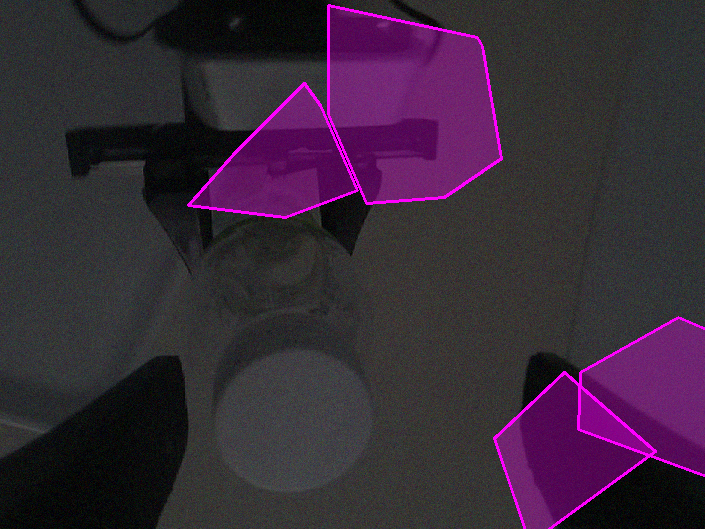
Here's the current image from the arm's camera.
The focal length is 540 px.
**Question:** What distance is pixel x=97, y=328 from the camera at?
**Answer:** Approximately 325 mm.

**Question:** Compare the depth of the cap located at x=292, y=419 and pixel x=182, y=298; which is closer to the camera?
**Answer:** The cap located at x=292, y=419 is in front.

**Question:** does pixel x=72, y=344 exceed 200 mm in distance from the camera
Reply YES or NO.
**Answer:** YES

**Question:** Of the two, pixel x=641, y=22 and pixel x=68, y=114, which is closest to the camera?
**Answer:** Pixel x=68, y=114 is the nearer one.

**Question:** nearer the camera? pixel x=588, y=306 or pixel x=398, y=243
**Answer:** Should be pixel x=398, y=243.

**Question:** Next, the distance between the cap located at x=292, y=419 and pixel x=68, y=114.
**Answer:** Around 262 mm.

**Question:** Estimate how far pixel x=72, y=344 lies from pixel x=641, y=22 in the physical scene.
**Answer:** Around 538 mm.

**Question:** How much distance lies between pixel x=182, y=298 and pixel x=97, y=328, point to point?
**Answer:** 51 mm or so.

